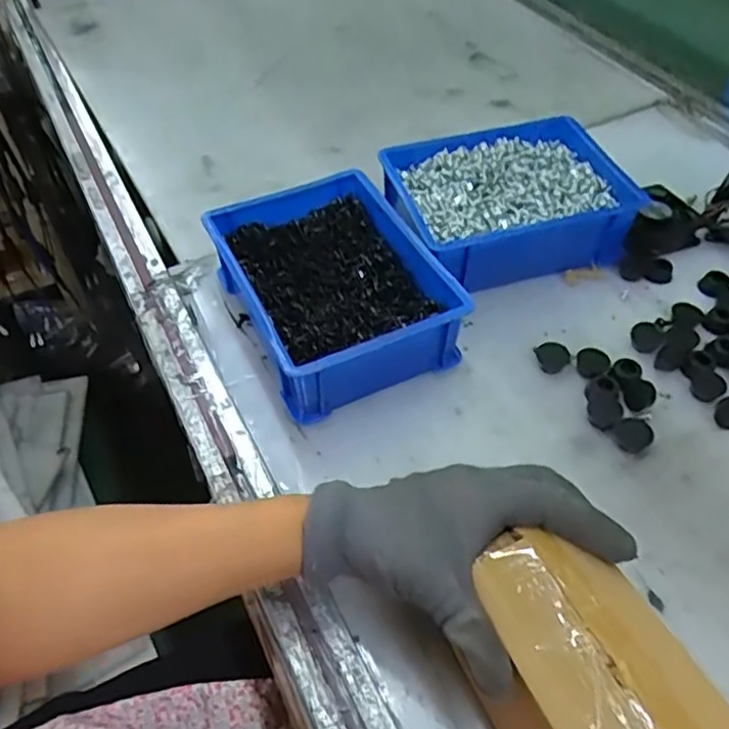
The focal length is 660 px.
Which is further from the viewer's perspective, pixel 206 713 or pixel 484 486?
pixel 206 713

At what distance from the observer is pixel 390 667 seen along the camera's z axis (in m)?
0.380

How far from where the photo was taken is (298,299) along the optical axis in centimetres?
52.6

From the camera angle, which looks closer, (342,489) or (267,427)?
(342,489)

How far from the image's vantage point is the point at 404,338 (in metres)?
0.458

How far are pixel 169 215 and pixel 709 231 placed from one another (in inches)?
20.14

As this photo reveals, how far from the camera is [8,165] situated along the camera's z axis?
0.958 metres

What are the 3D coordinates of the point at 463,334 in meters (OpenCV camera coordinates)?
(0.081, -0.024, 0.539)

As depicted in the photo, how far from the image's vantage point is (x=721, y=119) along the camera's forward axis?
73.9cm

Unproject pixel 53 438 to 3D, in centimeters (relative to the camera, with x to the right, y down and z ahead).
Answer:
(-52.2, 12.4, 110.2)

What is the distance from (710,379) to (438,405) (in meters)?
0.207

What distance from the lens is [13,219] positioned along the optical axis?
1.055 meters

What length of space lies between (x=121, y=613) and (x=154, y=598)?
17mm

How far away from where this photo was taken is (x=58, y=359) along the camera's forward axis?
1.233m

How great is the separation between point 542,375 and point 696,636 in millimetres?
202

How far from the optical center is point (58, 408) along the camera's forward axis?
1167mm

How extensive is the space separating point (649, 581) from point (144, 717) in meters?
0.352

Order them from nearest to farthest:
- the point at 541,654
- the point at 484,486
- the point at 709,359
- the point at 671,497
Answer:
the point at 541,654, the point at 484,486, the point at 671,497, the point at 709,359

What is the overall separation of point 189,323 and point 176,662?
0.279 metres

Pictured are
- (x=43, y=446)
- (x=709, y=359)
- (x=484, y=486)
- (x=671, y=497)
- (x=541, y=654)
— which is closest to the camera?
(x=541, y=654)

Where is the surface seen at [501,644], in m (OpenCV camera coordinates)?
(0.064, 0.131, 0.306)

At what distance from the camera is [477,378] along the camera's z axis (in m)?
0.509
